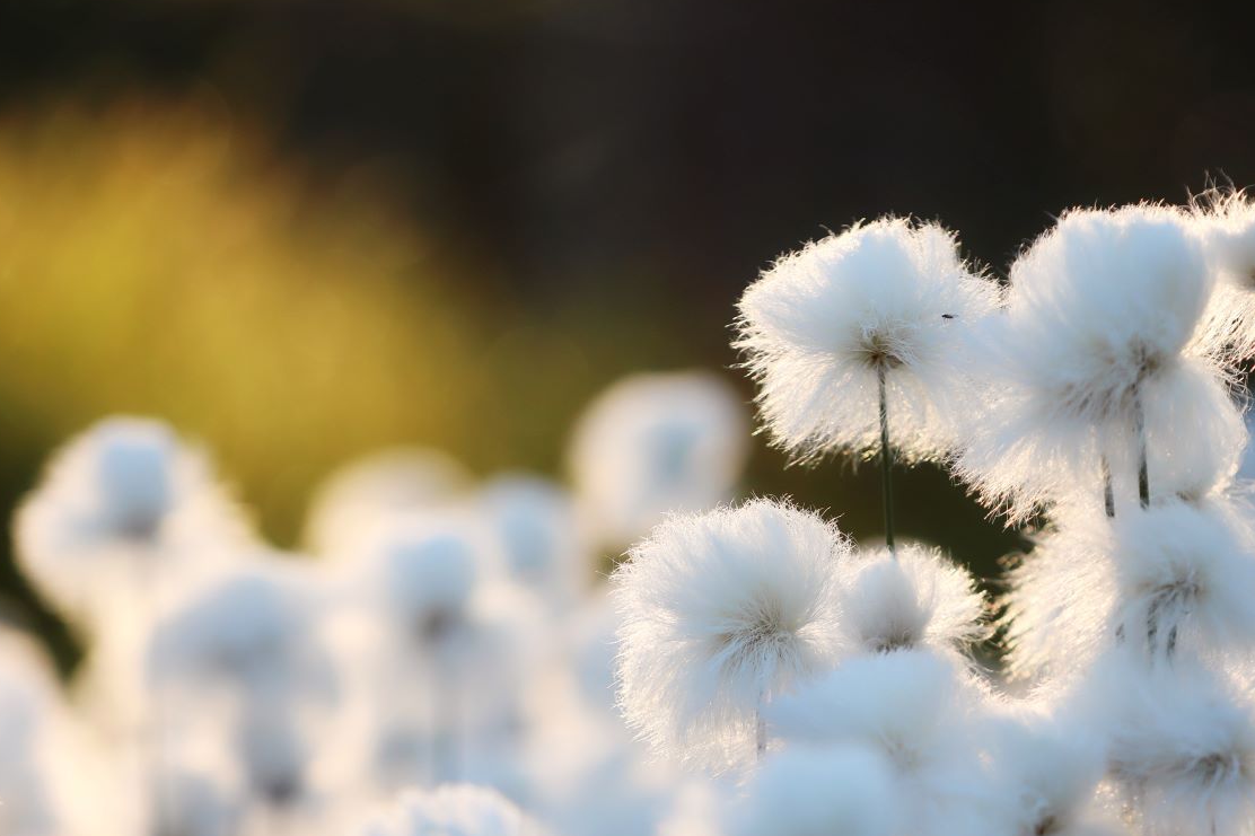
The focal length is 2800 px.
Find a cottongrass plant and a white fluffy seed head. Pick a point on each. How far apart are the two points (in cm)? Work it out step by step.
Cottongrass plant: at (867, 348), depth ≈ 41.8 cm
White fluffy seed head: at (1103, 369), depth ≈ 39.2 cm
Gap in the image plane ≈ 3.4 cm
Depth gap = 41.8 − 39.2 = 2.6 cm
Straight-line distance = √(gap in the image plane² + depth gap²) = √(3.4² + 2.6²) = 4.3 cm
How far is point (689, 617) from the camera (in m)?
0.399
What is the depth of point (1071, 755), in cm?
36.1
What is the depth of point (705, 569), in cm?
39.5
